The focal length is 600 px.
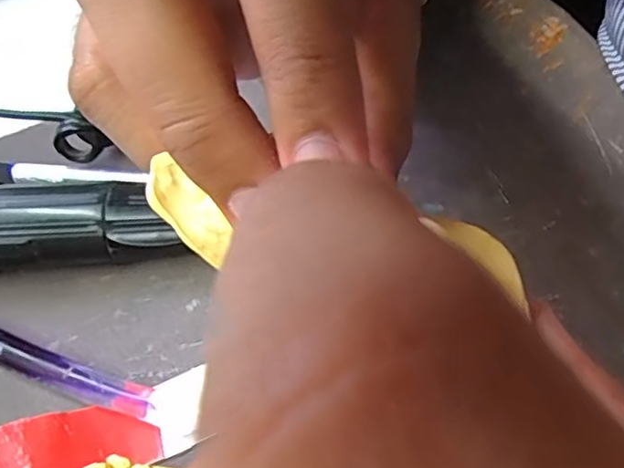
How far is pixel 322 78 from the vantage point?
0.083 m

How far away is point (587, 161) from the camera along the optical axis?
0.669ft

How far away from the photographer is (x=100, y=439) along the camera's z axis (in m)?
0.177

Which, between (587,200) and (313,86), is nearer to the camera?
(313,86)

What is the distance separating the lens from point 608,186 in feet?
0.649

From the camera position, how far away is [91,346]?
19.5 centimetres

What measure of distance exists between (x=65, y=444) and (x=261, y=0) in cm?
14.0

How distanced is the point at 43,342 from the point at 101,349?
0.062 ft

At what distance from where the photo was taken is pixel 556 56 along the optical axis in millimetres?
230

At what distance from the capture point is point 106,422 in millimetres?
180

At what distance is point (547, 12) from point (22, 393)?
23.7 cm

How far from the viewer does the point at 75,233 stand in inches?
7.48

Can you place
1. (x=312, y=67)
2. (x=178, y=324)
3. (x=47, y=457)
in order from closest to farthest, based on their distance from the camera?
(x=312, y=67)
(x=47, y=457)
(x=178, y=324)

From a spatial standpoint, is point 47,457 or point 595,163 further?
point 595,163

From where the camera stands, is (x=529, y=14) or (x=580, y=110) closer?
(x=580, y=110)

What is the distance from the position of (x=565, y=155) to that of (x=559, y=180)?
0.011 m

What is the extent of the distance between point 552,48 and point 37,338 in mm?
213

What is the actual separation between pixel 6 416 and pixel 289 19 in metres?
0.158

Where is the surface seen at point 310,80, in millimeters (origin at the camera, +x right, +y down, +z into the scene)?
(0, -21, 83)

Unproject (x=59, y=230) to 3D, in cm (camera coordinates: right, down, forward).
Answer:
(-7.5, -0.2, 19.0)

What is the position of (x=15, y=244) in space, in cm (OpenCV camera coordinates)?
(-8.7, 0.2, 19.0)

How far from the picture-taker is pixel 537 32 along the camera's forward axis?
23.7 centimetres

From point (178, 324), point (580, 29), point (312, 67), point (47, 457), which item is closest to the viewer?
point (312, 67)
